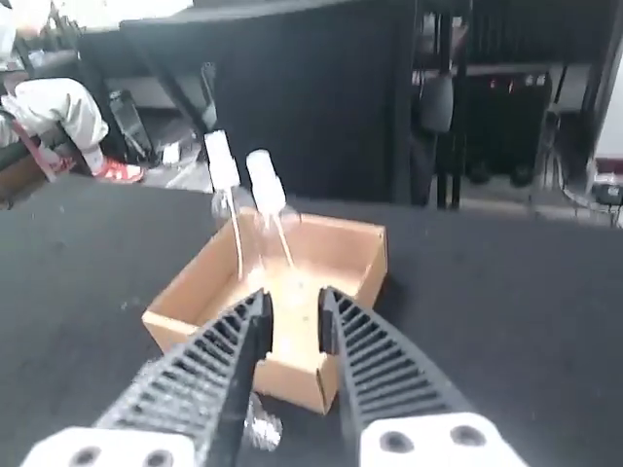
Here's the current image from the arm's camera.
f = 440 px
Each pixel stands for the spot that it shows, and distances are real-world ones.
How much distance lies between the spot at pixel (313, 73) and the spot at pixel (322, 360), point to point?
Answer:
approx. 16.6 in
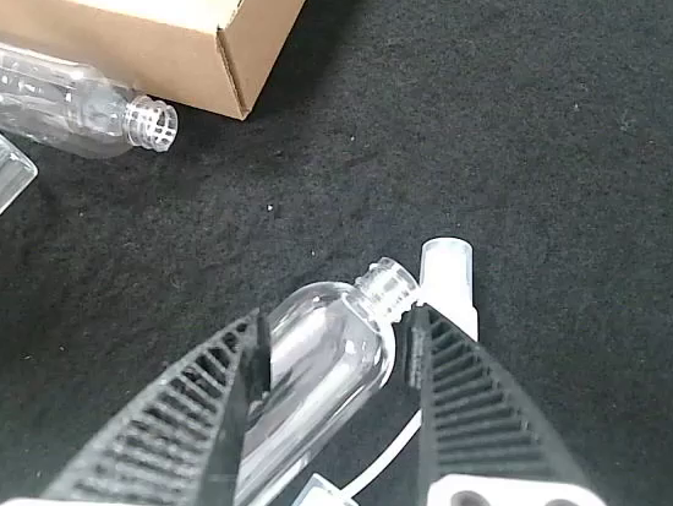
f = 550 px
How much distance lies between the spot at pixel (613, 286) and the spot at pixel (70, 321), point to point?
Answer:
approx. 7.5 in
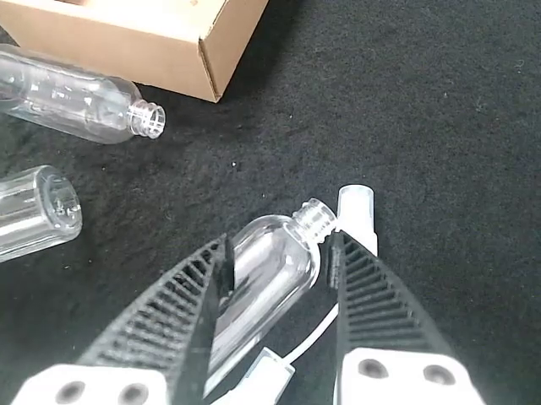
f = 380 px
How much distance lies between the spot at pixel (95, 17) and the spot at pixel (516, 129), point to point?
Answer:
approx. 8.8 in
